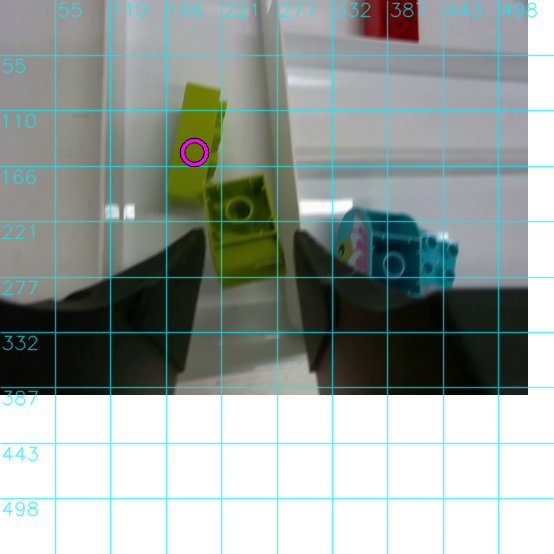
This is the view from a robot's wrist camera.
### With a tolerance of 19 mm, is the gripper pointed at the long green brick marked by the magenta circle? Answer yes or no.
No

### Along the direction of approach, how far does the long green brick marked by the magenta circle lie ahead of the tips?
45 mm

